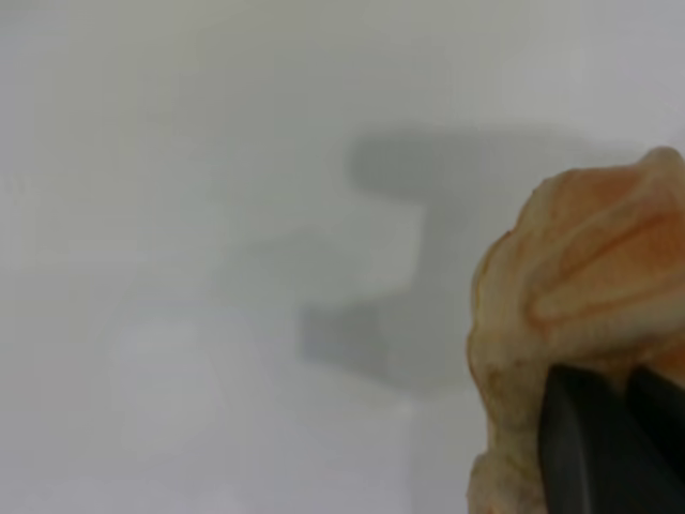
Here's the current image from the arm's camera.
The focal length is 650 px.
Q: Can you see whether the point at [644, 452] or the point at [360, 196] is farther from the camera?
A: point at [360, 196]
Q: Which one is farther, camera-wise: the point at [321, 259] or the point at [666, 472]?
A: point at [321, 259]
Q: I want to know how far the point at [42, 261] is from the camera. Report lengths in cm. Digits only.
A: 30.4
